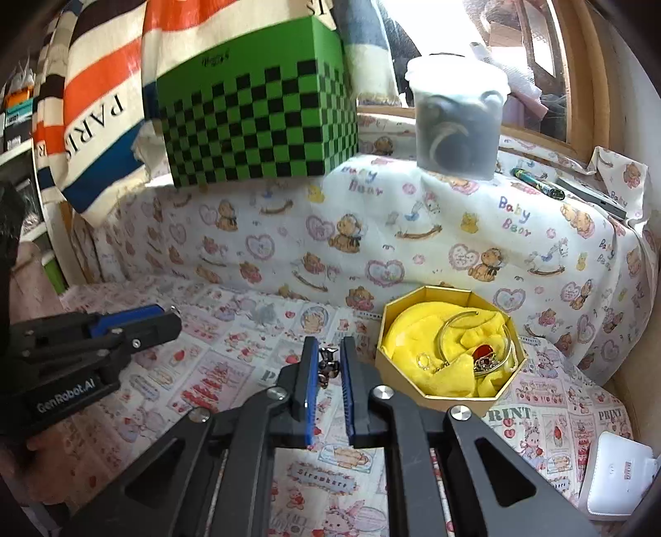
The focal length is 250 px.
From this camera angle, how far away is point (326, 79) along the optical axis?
0.472ft

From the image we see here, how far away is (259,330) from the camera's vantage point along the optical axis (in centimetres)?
24.0

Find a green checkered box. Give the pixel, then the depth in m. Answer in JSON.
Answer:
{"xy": [256, 124], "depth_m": 0.163}

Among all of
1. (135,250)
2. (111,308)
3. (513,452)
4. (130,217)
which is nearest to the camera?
(513,452)

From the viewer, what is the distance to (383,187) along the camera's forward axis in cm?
18.6

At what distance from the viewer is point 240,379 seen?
0.625 ft

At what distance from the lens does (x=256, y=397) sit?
75 millimetres

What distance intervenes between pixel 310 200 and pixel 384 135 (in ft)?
0.437

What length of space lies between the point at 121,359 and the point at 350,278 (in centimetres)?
20.2

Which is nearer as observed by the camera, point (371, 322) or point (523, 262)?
point (523, 262)

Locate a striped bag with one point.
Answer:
[95,103]

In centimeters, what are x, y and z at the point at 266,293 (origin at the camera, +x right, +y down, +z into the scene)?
(-7.4, 1.7, 29.2)

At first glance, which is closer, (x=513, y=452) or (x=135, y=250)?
(x=513, y=452)

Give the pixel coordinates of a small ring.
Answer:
[424,360]

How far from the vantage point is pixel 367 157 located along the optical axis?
9.26 inches

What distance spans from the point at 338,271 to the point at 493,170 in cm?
17.6

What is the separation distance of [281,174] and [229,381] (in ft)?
0.572

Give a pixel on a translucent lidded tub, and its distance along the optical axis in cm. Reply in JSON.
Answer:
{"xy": [457, 120], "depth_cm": 15.1}

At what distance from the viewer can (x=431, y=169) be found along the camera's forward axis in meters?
0.188

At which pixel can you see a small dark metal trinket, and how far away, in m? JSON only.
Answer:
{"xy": [329, 367], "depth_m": 0.113}

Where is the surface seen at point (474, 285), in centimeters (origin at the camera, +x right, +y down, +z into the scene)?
(13.5, 0.6, 20.7)

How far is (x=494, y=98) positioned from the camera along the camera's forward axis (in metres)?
0.128

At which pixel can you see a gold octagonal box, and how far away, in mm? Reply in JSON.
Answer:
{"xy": [434, 399], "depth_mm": 129}
